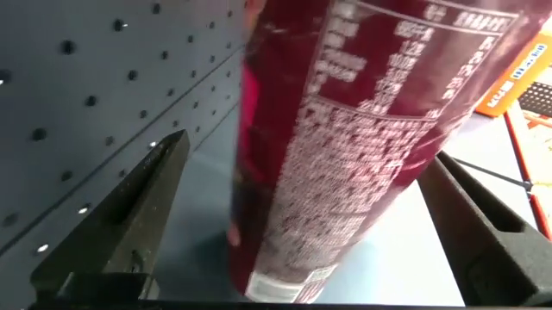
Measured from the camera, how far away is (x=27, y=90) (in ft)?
0.320

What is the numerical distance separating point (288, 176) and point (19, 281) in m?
0.134

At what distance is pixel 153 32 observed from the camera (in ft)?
0.476

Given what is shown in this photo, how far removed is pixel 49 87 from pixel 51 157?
0.030m

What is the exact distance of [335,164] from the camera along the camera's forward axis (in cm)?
7.0

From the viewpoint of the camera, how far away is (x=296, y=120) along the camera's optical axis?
0.215ft

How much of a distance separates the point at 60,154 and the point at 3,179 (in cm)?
2.2

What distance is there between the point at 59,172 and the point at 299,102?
0.391ft

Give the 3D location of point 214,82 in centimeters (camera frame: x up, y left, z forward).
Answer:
(6.2, 5.0, 23.0)

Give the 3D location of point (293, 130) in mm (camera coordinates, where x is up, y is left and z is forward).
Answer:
(7, -4, 68)

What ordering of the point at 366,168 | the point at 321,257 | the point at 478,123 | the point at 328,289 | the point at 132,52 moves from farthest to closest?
the point at 478,123 → the point at 328,289 → the point at 132,52 → the point at 321,257 → the point at 366,168

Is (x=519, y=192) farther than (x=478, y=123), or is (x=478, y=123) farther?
(x=478, y=123)

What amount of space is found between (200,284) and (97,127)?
102 millimetres

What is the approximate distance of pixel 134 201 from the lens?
0.288ft

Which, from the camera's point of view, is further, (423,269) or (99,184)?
(423,269)

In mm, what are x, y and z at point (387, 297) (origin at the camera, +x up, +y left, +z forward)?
(-87, -70, 175)

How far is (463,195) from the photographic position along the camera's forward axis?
8.9cm

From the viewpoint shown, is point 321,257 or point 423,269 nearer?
point 321,257

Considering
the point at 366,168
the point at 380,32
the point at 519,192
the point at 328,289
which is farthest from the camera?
the point at 519,192

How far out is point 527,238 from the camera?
0.247ft

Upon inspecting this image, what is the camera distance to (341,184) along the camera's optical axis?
75 mm

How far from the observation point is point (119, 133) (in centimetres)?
14.8

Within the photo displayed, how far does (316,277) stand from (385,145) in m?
0.076
